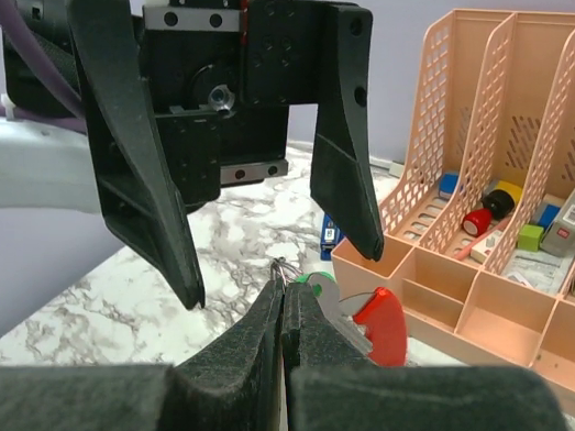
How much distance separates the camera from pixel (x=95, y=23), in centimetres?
~16.2cm
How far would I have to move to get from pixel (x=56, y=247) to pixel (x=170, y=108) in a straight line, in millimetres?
~618mm
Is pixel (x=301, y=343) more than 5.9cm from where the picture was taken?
yes
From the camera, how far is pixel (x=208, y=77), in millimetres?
~211mm
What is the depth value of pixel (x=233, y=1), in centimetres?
~20.2cm
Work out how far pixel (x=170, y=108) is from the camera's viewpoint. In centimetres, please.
~20.9cm
